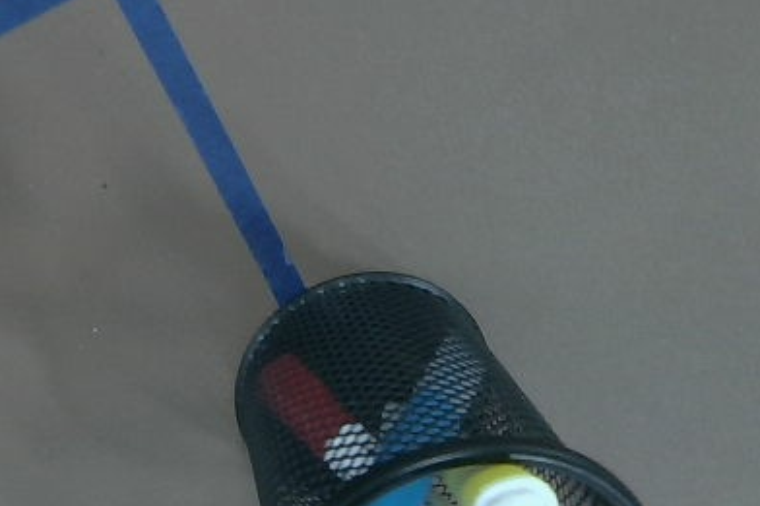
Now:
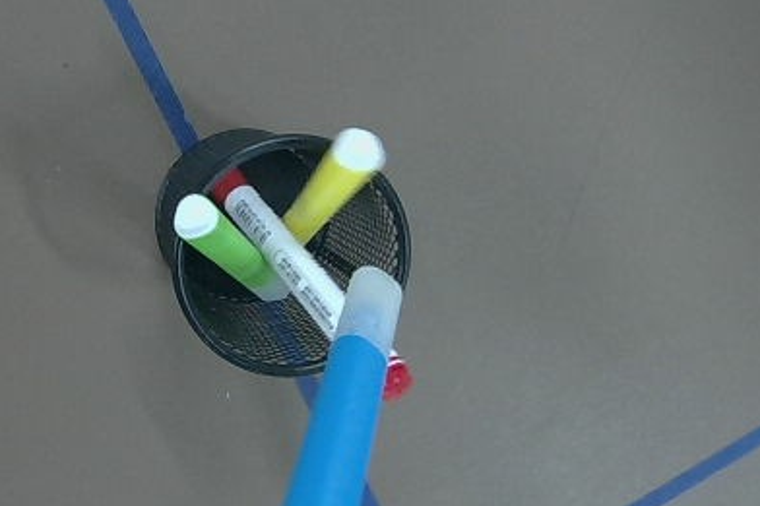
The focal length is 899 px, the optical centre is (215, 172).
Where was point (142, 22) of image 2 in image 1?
[223, 118]
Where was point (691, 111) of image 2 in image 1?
out of view
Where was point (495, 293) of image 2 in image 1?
[716, 477]
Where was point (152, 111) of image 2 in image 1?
[235, 246]
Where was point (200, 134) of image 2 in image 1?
[305, 278]
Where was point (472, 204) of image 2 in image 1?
[701, 364]
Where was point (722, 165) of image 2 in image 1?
out of view
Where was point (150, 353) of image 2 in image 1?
out of view
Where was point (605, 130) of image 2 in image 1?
out of view
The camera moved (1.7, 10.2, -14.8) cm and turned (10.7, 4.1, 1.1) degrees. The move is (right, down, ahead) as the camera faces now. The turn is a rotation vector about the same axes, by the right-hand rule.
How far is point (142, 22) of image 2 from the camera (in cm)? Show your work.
In image 1: (223, 118)
Lens distortion: small
Without the rotation = (223, 118) rotated by (-10.7, -4.1, -1.1) degrees = (159, 287)
Parallax in y = 287 - 22 = 265 px
Pixels from centre = 287 - 172 = 115 px
Depth = (focal length × move down - pixels from centre × move ahead) / parallax = (899 × 10.2 - 115 × (-14.8)) / 265 = (9169.8 - (-1702)) / 265 = 10871.8 / 265 = 41.0 cm
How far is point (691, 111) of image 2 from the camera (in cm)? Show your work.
In image 1: out of view, so can't triangulate
Estimated depth ≈ 45.6 cm
